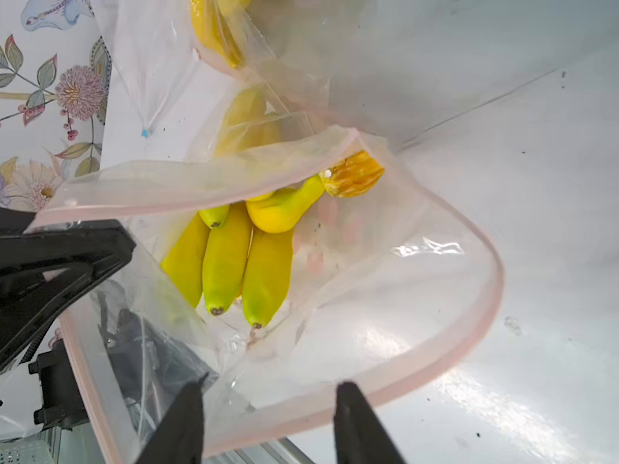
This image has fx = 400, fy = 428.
1. Would moving the gripper 20 cm in its pointing direction leave it still before the banana at [266, 270]?
Options: No | Yes
No
2. Quick one: lateral offset from the jaws to the banana at [266, 270]?
0.3 cm left
3. In which direction and by how much should the end effector translate sideways to align with the open zip-top bag at [419, 313]?
Options: 10.8 cm right | 10.8 cm left
10.8 cm right
4. How far forward must the end effector still travel before its fingertips come level with the open zip-top bag at [419, 313]?
Options: 8.3 cm | 15.8 cm
15.8 cm
